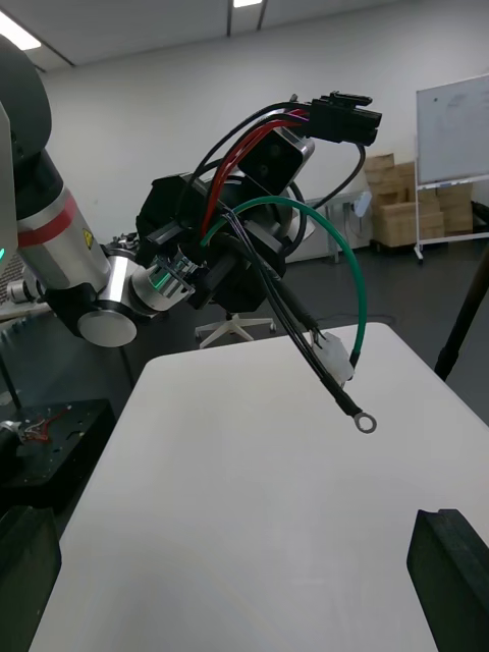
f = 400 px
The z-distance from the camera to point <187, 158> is 480cm.
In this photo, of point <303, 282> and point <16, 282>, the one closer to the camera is point <16, 282>.
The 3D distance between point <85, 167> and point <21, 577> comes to 549cm.
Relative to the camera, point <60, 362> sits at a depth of 345cm.
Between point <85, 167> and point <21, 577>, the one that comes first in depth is point <21, 577>.
